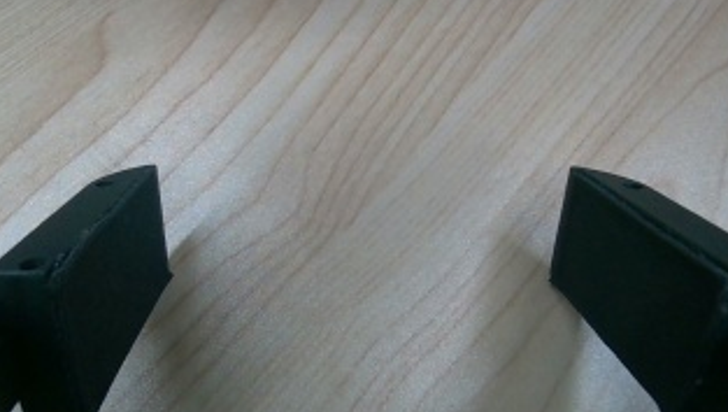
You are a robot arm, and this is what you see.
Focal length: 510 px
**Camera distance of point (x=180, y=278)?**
9.9 centimeters

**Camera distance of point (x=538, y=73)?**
12.7 centimeters

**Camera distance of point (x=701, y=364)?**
6.5 centimeters

